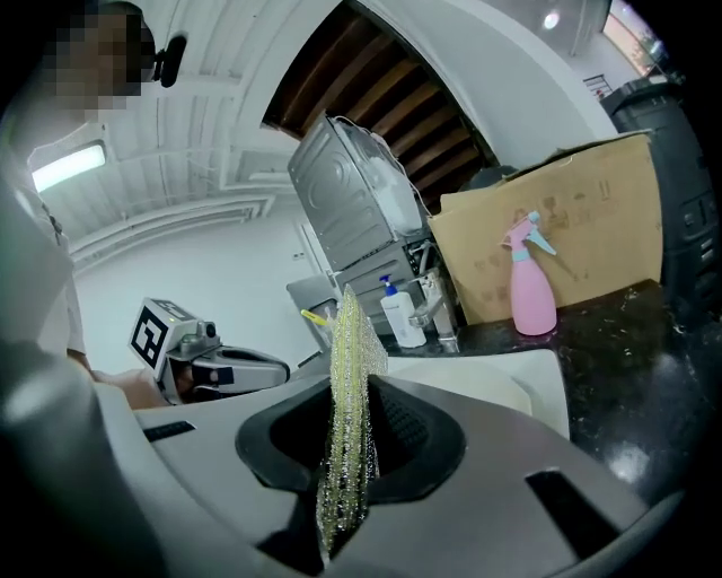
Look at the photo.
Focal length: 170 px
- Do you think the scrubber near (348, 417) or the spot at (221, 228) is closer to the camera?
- Should be the scrubber near (348, 417).
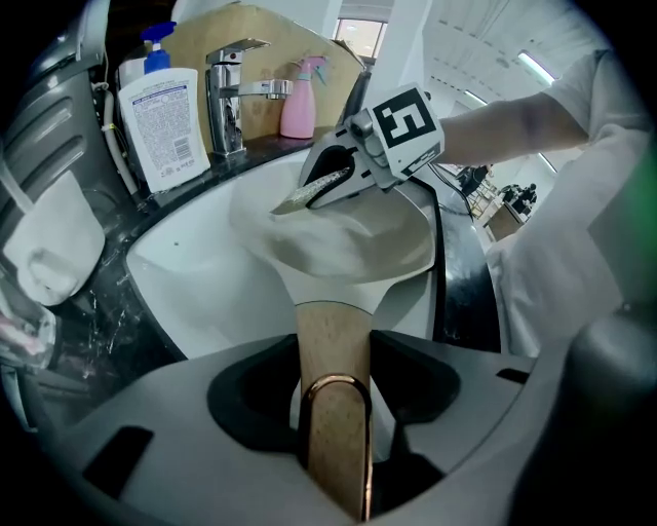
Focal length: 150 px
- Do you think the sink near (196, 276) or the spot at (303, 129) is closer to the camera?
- Should be the sink near (196, 276).
